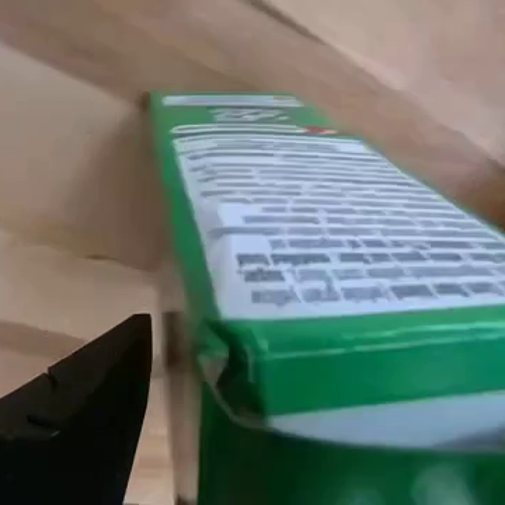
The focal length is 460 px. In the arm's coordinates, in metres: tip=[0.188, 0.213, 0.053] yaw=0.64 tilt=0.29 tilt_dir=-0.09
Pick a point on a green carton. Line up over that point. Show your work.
Green carton: pixel (400, 364)
Going straight down, the gripper lands at: (205, 212)
Offset right in the image ≈ -0.004 m
Offset up in the image ≈ 0.040 m (as if seen from straight overhead; perspective puts the point's pixel below the landing spot)
Image right, in the arm's axes = (cos(yaw), sin(yaw)) = (cos(0.64), sin(0.64)) = (0.802, 0.597)
Image up, in the arm's axes = (-sin(yaw), cos(yaw)) = (-0.597, 0.802)
Move = offset right × image right + offset up × image up = -0.004 × (0.802, 0.597) + 0.040 × (-0.597, 0.802) = (-0.027, 0.030) m
Target = tip + move = (0.188, 0.213) + (-0.027, 0.030) = (0.161, 0.243) m
Distance to move = √((-0.027)² + 0.030²) = 0.040 m
Lined up before the move (within 0.02 m)? 0.040 ≥ 0.02, so no
